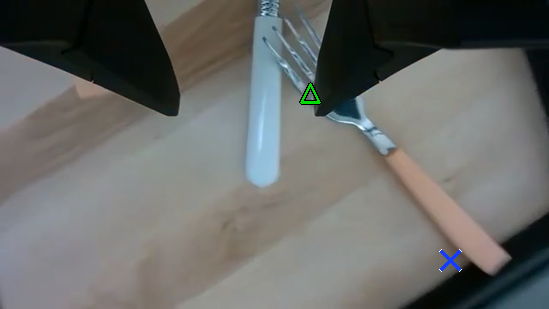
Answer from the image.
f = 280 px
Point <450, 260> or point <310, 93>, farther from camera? Point <450, 260>.
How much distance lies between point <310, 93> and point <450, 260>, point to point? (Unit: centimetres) ~15.2 cm.
